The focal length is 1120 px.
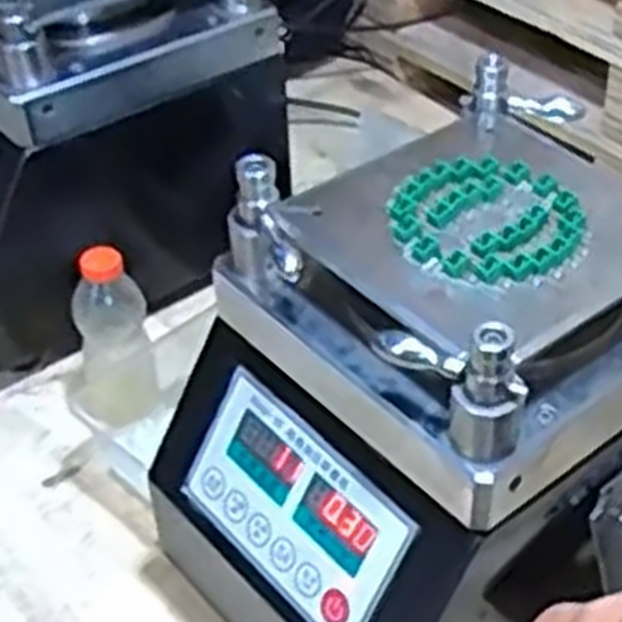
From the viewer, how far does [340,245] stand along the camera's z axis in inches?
23.40

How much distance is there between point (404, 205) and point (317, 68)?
0.728 metres

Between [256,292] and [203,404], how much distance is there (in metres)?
0.082

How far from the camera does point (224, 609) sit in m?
0.741

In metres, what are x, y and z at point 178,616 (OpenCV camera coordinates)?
(-0.084, 0.198, 0.739)

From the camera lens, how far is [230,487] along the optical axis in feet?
2.130

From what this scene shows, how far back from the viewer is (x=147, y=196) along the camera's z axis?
983mm

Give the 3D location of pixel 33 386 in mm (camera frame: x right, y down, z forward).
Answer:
(-213, 60, 914)

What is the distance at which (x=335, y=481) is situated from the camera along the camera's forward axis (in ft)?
1.959

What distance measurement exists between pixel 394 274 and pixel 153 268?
51.2 cm

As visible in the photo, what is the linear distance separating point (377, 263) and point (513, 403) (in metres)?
0.117

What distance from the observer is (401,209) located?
1.963 feet

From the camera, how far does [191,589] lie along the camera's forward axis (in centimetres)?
75.7

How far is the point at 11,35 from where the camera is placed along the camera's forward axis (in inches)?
30.27

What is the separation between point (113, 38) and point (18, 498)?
33.6cm

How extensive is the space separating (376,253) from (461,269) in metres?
0.047

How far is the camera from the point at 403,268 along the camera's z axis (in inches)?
22.43

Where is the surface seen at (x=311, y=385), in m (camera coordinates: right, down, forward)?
(0.001, 0.040, 0.600)
